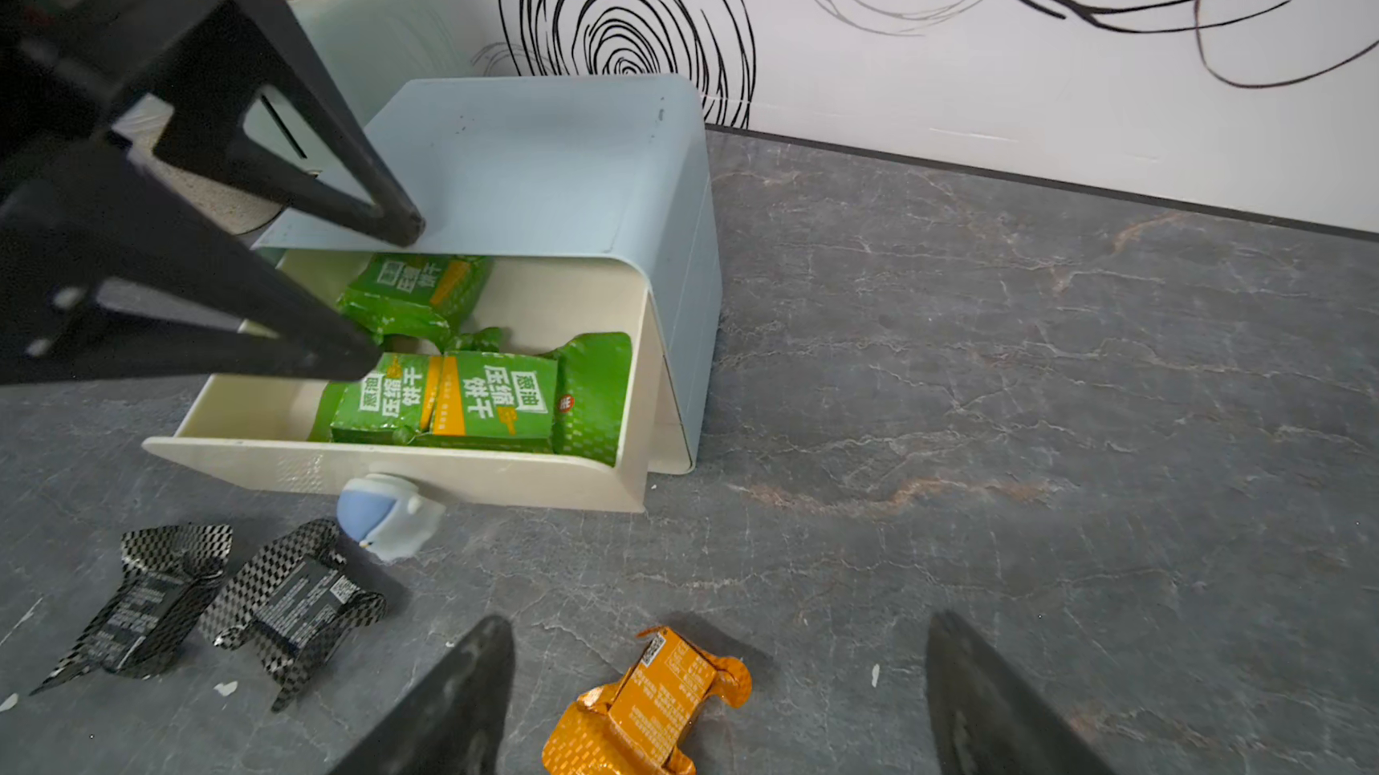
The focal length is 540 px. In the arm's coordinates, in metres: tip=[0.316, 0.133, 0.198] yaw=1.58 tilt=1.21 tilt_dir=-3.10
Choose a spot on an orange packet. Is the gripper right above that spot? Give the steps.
Orange packet: at (616, 759)
Spot straight below the gripper: (767, 763)
Gap right in the image ≈ -0.062 m
Gap up in the image ≈ 0.000 m
Image right, in the arm's axes = (cos(yaw), sin(yaw)) = (cos(1.58), sin(1.58)) = (-0.009, 1.000)
Image up, in the arm's axes = (-sin(yaw), cos(yaw)) = (-1.000, -0.009)
Move = gap right * image right + gap up * image up = -0.062 * (-0.009, 1.000) + 0.000 * (-1.000, -0.009) = (0.001, -0.062) m
Target = tip + move = (0.316, 0.133) + (0.001, -0.062) = (0.317, 0.071) m
Distance to move = sqrt(0.001^2 + (-0.062)^2) = 0.062 m
Lined up (within 0.02 m)? 0.062 >= 0.02, so no
